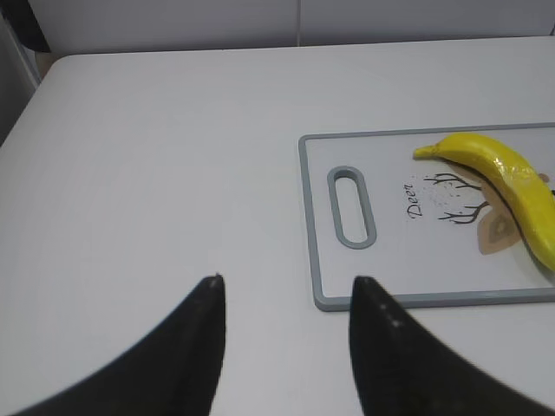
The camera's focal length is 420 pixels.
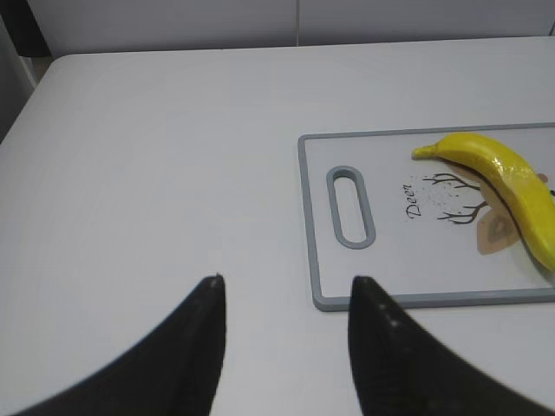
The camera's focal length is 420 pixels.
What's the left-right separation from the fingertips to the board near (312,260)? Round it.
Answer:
Right: 3 cm.
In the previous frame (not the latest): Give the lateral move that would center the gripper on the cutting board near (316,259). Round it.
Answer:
Right: 3 cm.
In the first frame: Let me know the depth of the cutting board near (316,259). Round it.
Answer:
40 cm.
